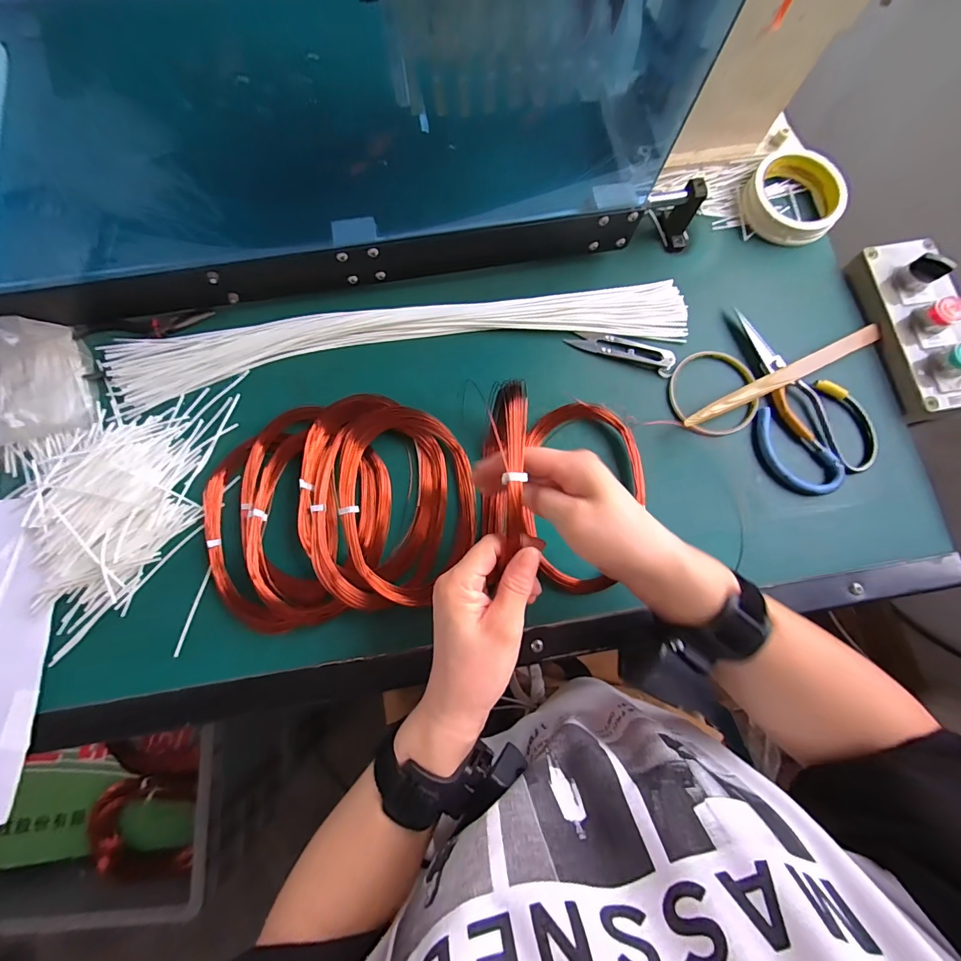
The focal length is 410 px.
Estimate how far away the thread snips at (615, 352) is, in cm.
39.5
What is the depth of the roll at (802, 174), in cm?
41.8
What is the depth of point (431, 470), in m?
0.339
